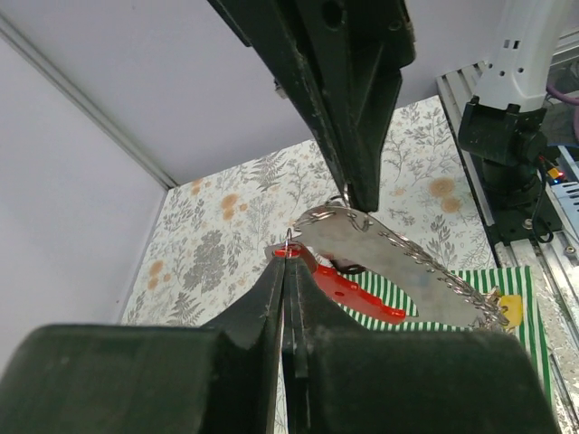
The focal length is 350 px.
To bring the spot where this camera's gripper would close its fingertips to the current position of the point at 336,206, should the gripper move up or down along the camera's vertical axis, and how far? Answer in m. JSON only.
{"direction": "up", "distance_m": 0.025}

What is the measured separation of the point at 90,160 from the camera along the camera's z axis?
2.631 feet

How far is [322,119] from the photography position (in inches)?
5.74

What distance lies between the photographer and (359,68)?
0.162 m

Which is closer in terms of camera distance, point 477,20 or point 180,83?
point 477,20

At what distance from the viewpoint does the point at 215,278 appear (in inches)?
26.72

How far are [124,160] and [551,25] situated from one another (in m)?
0.882

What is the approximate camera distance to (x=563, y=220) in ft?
1.467

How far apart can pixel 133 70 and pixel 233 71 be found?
22.0 cm

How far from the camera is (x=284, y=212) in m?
0.700

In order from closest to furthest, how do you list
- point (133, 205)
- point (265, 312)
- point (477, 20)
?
1. point (265, 312)
2. point (477, 20)
3. point (133, 205)

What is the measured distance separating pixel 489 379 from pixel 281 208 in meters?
0.681

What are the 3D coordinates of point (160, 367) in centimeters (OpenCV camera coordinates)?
(-1.2, 1.3, 3.1)

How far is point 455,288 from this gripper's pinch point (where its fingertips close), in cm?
10.1

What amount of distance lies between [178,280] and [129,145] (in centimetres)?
40.6

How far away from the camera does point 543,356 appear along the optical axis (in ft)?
1.194

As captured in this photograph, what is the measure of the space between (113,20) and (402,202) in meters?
0.648

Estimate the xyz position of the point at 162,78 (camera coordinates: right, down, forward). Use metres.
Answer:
(-0.284, -0.315, 0.766)

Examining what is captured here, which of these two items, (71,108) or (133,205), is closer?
(71,108)

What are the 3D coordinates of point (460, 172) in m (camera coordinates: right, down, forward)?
(0.271, -0.080, 0.563)

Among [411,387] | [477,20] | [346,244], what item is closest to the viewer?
[411,387]

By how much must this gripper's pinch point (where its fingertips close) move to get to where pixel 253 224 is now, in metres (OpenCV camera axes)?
(-0.074, -0.012, 0.571)

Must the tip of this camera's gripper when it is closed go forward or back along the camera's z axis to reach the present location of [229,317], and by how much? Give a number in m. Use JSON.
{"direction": "back", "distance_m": 0.067}

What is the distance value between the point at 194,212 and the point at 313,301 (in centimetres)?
78.9

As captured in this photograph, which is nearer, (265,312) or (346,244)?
(265,312)

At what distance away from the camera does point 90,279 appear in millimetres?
733

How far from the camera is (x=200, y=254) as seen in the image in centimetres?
74.2
